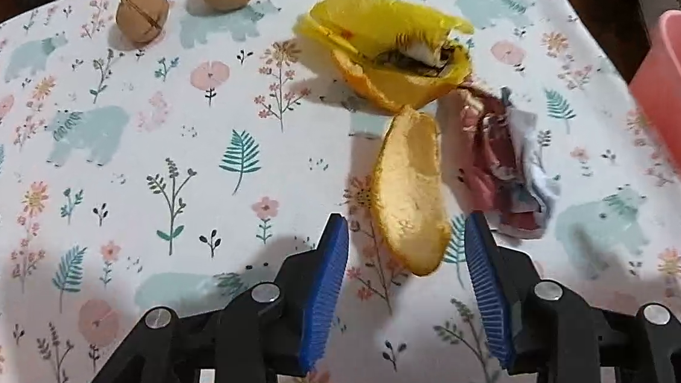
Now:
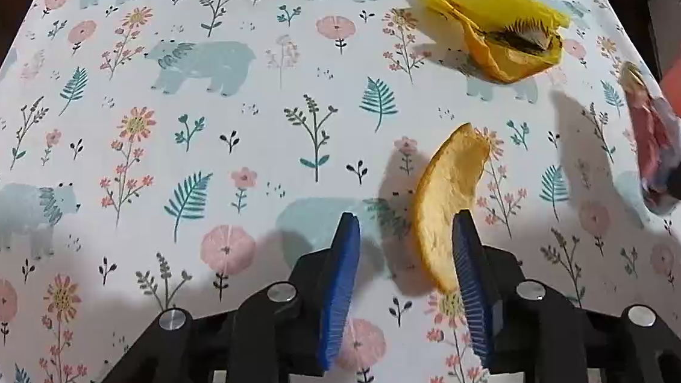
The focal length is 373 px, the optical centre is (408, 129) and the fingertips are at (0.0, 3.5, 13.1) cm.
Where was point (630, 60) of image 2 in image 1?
[586, 56]
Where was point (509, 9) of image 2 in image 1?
[389, 24]
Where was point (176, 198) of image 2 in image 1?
[60, 271]
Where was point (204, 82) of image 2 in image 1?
[85, 153]
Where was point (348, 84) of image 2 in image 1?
[210, 141]
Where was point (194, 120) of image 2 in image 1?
[75, 194]
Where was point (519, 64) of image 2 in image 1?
[421, 87]
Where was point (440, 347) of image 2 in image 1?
out of view
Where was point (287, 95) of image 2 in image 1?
[152, 160]
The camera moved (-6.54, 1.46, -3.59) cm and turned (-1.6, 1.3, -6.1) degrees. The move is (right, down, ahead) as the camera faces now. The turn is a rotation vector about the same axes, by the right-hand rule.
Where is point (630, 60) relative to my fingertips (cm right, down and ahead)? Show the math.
Same point in image 1: (586, 56)
Lens distortion: too large to triangulate
Depth ≈ 27.3 cm
Right of the camera ≈ 18.9 cm
Down from the camera ≈ -5.9 cm
From the fingertips = (right, down, depth) - fingertips = (18.9, -5.9, 27.3) - (0.0, 3.5, 13.1) = (18.9, -9.4, 14.2) cm
If I closed now, would that point be between the fingertips? no
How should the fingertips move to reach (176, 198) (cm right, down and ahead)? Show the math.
Same point in image 1: (60, 271)
Lens distortion: too large to triangulate
Depth ≈ 13.6 cm
Right of the camera ≈ -9.9 cm
Down from the camera ≈ 3.0 cm
From the fingertips = (right, down, depth) - fingertips = (-9.9, 3.0, 13.6) - (0.0, 3.5, 13.1) = (-9.9, -0.5, 0.5) cm
If I closed now, would that point be between the fingertips? no
